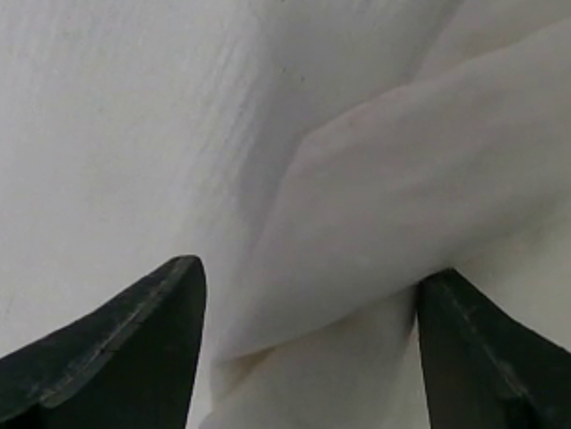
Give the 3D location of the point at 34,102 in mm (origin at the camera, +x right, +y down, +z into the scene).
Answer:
(-58, -26, 172)

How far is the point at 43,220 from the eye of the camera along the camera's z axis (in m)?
0.183

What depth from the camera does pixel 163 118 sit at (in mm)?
166

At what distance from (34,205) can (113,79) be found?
4.0 centimetres

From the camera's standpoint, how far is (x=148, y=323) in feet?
0.376

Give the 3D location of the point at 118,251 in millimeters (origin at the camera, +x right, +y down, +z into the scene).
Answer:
(-40, 9, 181)

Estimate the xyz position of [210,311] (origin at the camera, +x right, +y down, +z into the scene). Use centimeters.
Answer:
(-1.8, 2.3, 18.0)

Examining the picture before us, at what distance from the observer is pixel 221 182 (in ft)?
0.552

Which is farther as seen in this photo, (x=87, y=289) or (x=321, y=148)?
(x=87, y=289)

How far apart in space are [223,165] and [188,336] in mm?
40

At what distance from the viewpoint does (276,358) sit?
17.4 centimetres

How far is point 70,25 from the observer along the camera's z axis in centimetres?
16.3

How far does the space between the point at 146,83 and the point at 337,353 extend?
2.93 inches

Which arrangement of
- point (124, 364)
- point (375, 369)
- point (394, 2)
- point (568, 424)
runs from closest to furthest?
1. point (568, 424)
2. point (124, 364)
3. point (394, 2)
4. point (375, 369)

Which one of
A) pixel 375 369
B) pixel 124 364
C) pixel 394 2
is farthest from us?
pixel 375 369

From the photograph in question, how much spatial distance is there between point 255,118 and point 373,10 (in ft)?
0.114

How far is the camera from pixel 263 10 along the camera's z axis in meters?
0.151

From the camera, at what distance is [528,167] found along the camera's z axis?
13.7cm

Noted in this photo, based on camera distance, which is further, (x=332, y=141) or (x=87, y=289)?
(x=87, y=289)

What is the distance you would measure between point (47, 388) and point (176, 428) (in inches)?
2.16

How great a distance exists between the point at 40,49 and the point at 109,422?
0.101m

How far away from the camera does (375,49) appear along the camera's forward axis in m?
0.149

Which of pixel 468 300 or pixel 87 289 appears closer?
pixel 468 300
